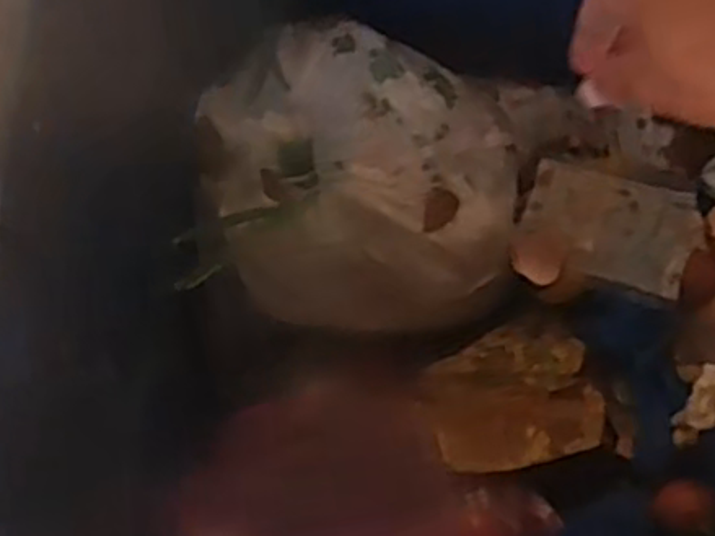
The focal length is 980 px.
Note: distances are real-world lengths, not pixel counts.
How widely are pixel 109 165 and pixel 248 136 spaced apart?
207mm

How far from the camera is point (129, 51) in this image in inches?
22.47

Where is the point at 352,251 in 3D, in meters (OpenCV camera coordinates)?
(-0.004, -0.012, 0.741)

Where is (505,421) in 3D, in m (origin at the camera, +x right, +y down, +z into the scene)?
(0.110, 0.114, 0.721)

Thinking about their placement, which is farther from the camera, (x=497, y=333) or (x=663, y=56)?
(x=497, y=333)

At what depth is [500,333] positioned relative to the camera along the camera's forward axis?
81.7 centimetres

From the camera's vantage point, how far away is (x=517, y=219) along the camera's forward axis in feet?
2.570

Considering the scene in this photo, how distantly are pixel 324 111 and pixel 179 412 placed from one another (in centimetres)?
24.0

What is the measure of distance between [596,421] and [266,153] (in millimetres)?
324

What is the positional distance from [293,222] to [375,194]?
6.4 cm

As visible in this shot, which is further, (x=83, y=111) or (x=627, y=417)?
(x=627, y=417)

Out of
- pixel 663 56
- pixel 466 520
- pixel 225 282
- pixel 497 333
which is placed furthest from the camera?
pixel 497 333

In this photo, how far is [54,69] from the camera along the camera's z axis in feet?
1.533

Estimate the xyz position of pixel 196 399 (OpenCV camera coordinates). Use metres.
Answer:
(-0.113, 0.093, 0.682)

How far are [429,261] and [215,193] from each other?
17.0 cm

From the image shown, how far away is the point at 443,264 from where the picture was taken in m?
0.748

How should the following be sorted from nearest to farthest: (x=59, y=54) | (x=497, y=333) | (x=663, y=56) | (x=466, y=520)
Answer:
(x=663, y=56) < (x=59, y=54) < (x=466, y=520) < (x=497, y=333)

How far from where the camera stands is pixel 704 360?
72.8 centimetres

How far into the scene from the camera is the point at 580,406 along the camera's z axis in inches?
29.49

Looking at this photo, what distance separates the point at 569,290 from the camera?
77.0 centimetres

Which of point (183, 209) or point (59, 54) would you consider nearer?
point (59, 54)

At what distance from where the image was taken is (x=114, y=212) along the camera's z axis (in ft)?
1.800

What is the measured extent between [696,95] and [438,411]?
40.1 centimetres
